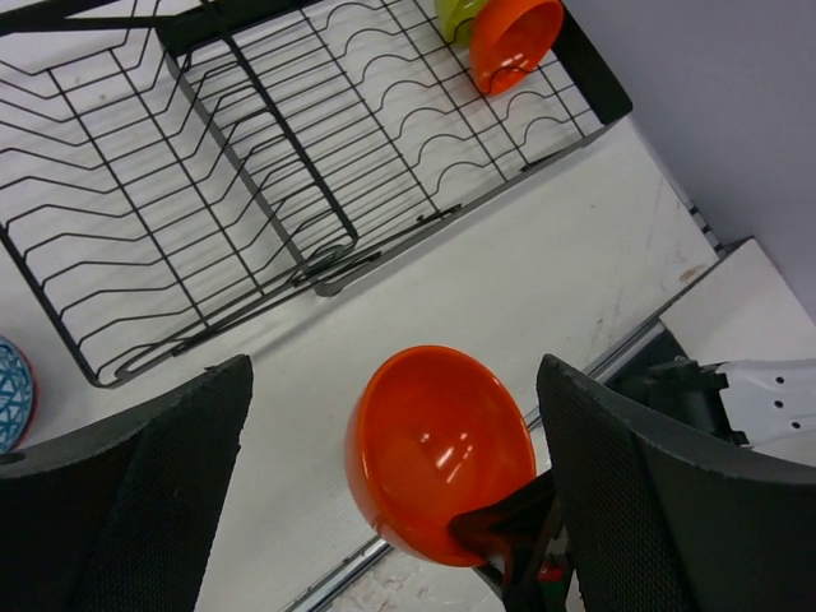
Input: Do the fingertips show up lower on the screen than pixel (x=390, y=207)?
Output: Yes.
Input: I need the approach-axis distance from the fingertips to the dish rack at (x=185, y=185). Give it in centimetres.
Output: The approach-axis offset between the TCP and the dish rack at (x=185, y=185) is 32.5 centimetres.
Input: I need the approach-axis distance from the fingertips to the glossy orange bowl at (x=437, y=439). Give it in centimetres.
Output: The approach-axis offset between the TCP and the glossy orange bowl at (x=437, y=439) is 6.1 centimetres.
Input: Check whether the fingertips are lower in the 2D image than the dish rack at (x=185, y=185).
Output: Yes.
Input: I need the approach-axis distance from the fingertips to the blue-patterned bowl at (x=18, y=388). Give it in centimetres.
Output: The approach-axis offset between the TCP and the blue-patterned bowl at (x=18, y=388) is 13.1 centimetres.
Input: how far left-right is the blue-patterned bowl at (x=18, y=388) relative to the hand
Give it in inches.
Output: In the left-right direction, the blue-patterned bowl at (x=18, y=388) is displaced from the claw by 11.9 inches left.
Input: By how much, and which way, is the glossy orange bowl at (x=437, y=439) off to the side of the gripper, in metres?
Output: The left/right displacement of the glossy orange bowl at (x=437, y=439) relative to the tool tip is 0.022 metres right.
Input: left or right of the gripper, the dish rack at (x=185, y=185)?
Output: To bring the tool in line with the dish rack at (x=185, y=185), nudge it left.
